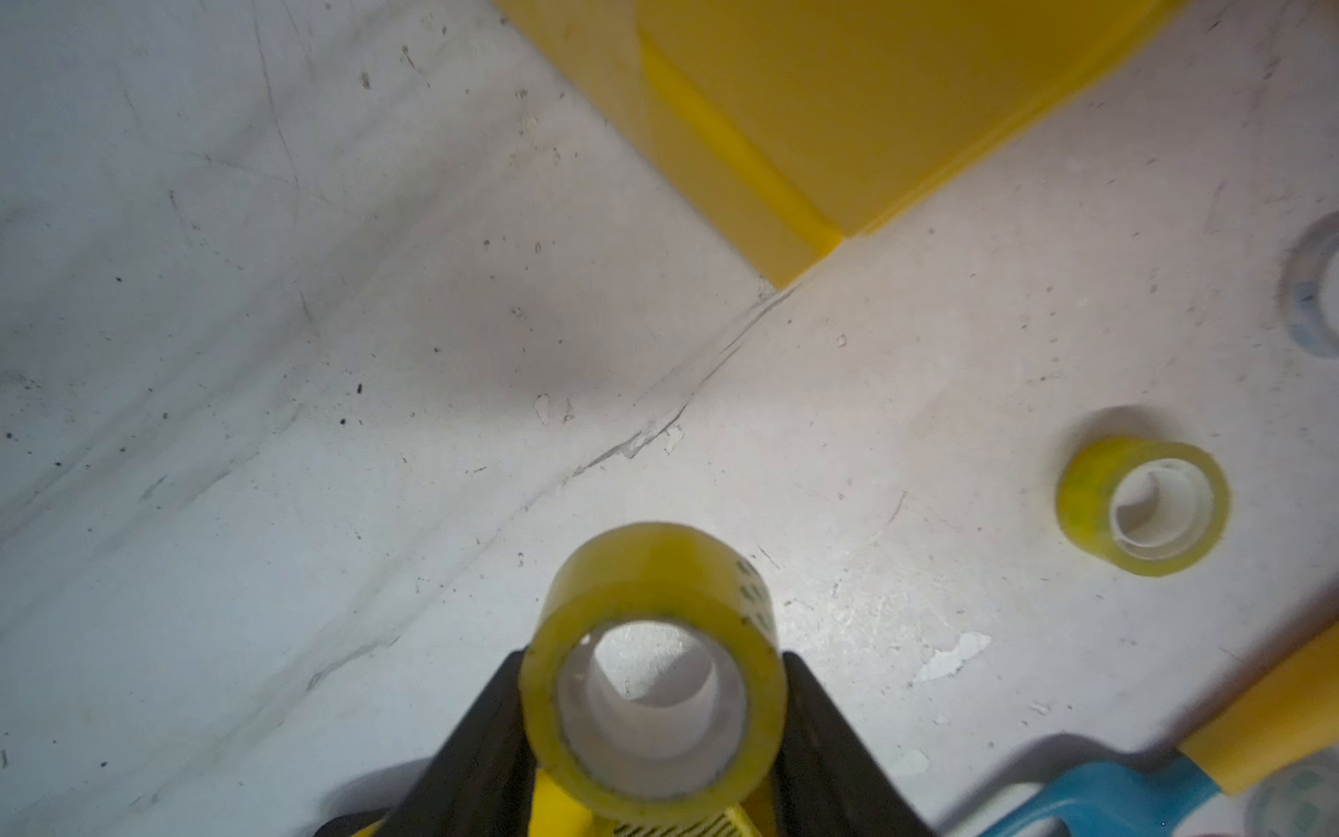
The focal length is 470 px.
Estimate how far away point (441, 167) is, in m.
0.192
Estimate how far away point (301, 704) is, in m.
0.214
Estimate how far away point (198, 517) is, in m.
0.210
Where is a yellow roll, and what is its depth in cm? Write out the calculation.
Pixel: (690, 573)
Edges: (520, 673), (784, 673)
Size in the image = 784 - 520 = 264 px
Actual size ≈ 4.3 cm
Distance = focal length × actual size / size in the image = 470 × 4.3 / 264 = 7.7 cm
